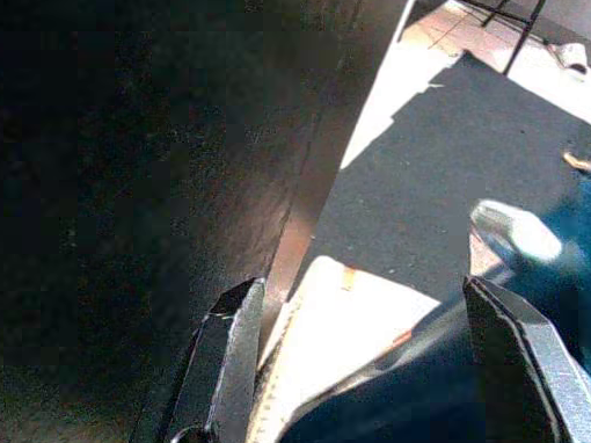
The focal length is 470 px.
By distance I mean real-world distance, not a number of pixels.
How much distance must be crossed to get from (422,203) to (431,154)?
170mm

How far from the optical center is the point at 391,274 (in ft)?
2.61

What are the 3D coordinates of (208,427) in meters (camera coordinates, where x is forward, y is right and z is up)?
(0.069, -0.013, -0.030)

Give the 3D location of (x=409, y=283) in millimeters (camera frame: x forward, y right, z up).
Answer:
(793, 192, -105)

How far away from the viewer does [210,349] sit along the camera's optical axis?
82mm

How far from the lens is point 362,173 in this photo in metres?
0.94

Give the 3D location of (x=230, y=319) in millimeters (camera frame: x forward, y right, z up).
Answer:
(88, -12, -18)

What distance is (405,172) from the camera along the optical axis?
3.229ft

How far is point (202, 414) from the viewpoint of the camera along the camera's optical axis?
0.07 metres

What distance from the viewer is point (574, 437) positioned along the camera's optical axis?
66mm

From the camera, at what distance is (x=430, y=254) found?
0.85 meters

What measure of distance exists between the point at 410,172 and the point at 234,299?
0.93 meters

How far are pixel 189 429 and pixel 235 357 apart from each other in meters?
0.02

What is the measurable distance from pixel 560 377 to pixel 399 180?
2.981 ft

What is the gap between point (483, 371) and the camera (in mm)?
94

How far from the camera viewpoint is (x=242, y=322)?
92 millimetres

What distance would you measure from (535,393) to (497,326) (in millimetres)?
19
